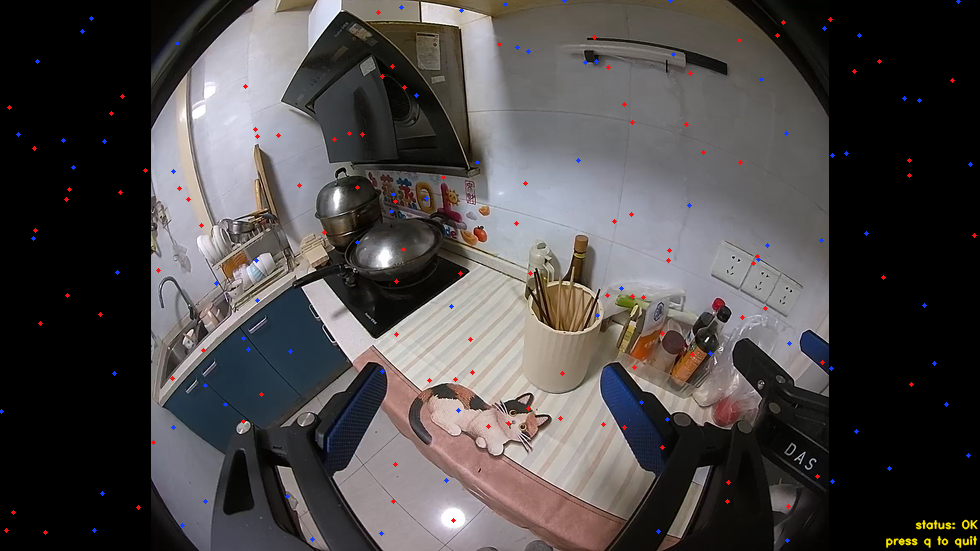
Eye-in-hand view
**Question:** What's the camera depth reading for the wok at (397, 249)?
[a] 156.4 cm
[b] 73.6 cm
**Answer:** [b]

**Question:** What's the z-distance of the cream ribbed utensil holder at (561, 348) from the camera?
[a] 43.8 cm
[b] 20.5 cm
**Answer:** [a]

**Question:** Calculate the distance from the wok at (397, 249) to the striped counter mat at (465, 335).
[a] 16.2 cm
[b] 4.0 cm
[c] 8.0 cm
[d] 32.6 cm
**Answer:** [d]

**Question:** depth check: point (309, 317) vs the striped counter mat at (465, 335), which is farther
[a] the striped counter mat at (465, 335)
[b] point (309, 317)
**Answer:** [b]

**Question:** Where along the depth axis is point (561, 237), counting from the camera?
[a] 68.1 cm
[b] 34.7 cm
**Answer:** [a]

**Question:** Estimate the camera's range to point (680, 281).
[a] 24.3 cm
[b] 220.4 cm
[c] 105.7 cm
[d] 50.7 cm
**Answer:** [d]

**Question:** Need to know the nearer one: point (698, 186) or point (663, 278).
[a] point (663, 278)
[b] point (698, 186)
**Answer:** [b]

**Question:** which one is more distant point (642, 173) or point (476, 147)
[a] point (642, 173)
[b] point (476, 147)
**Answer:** [b]

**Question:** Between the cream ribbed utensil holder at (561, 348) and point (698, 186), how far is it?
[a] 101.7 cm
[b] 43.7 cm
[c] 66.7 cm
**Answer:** [b]

